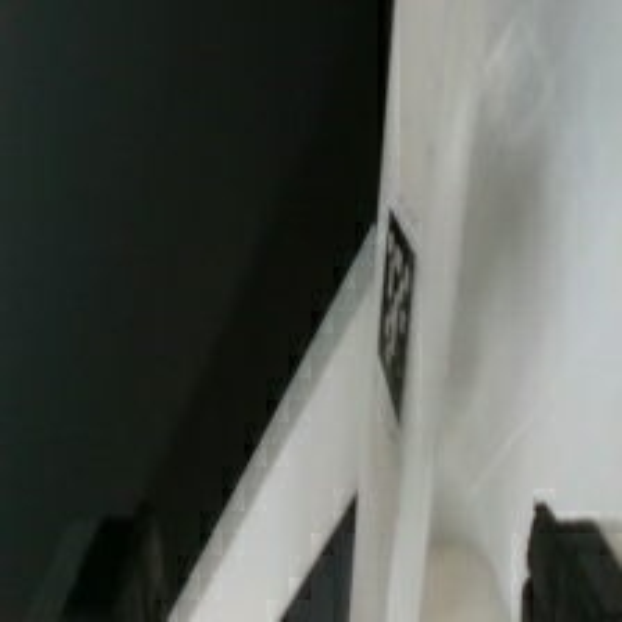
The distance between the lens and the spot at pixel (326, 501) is 12.6cm.
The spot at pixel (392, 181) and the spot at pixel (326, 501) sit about 5.8cm from each other.
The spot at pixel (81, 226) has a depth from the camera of 14.9cm.
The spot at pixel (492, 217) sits 10.7cm from the camera.
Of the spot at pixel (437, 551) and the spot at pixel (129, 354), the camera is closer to the spot at pixel (437, 551).
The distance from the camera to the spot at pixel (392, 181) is 9.3cm.
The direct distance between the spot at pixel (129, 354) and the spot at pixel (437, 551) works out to 11.0cm.
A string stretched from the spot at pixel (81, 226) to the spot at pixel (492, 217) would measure 12.9cm.
